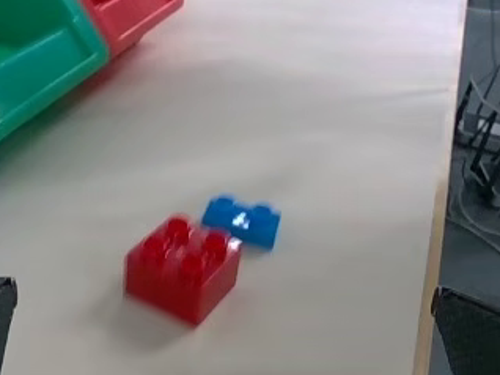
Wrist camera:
(1) To pick up the red block at (183, 268), how wide is it across? Answer in inches. Return JSON.
Solution: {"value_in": 1.5}
(2) I'd like to know the distance between the small blue block at (249, 222) and the red block at (183, 268). Answer in inches. Return JSON.
Solution: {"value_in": 2.1}
(3) Check which of the red block at (183, 268) and the green block at (3, 37) is farther from the camera. Return JSON.
Solution: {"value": "green block"}
